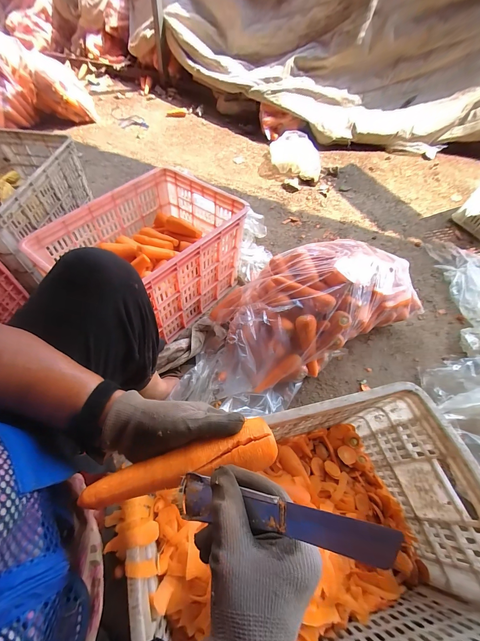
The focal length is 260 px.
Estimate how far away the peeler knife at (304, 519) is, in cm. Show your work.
Opposite edges: (179, 494), (400, 550)
Real size parallel to the image plane: about 16.7 cm
Size in the image = sqrt((400 - 179)^2 + (550 - 494)^2) = 228 px
Distance = focal length * real size / size in the image = 260 * 16.7 / 228 = 19.0 cm
